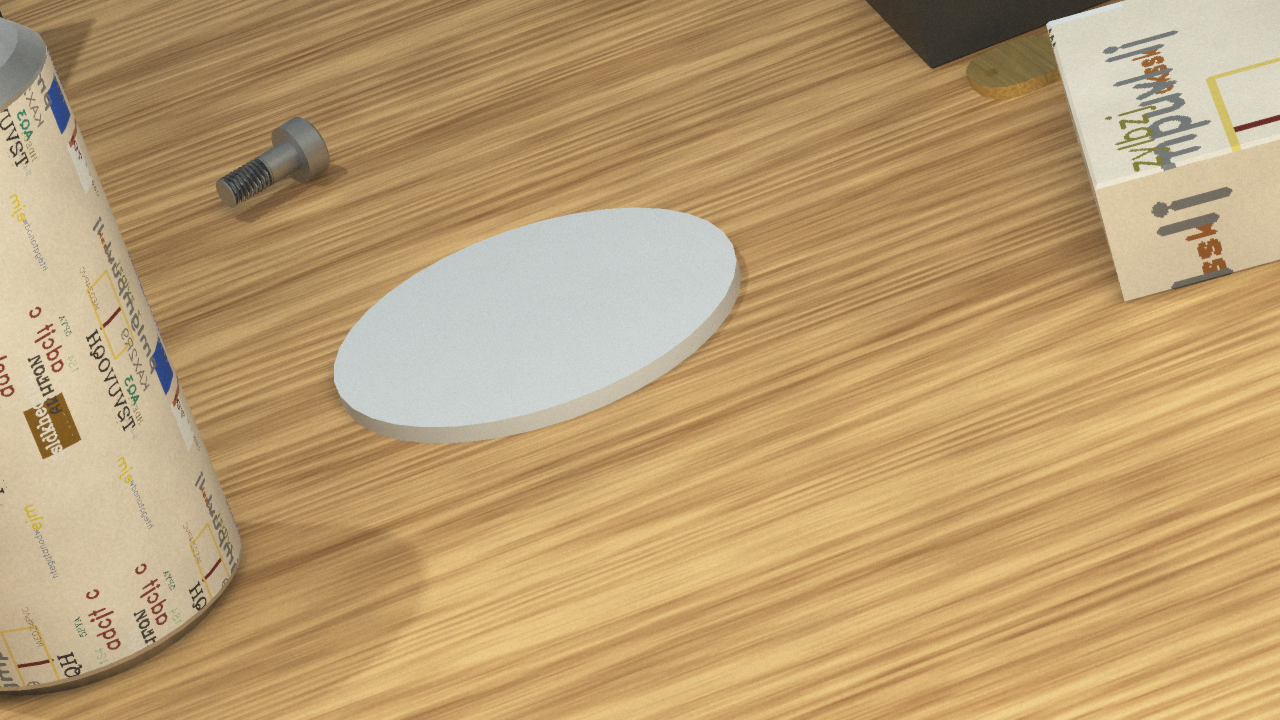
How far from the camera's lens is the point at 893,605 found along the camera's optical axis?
72.2cm

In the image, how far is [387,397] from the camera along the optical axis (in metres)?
0.846

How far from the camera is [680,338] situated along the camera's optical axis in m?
0.830

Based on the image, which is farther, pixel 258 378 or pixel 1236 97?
pixel 258 378

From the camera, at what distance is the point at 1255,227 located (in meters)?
0.788

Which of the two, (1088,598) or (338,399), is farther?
(338,399)

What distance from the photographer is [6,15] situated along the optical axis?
113.9 cm

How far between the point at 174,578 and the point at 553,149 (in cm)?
20.1

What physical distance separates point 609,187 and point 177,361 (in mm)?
107

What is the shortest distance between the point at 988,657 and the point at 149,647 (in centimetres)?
17.8

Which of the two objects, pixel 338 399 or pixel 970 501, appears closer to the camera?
pixel 970 501

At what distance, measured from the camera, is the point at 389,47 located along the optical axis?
103.1 cm

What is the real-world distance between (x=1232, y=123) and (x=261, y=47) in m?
0.348

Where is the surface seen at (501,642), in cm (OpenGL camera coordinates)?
(-2.6, -5.3, -75.1)

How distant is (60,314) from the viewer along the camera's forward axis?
752mm

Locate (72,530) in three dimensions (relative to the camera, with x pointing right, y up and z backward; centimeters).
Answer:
(-10.9, -3.3, -76.5)

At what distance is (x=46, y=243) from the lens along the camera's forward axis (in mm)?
747
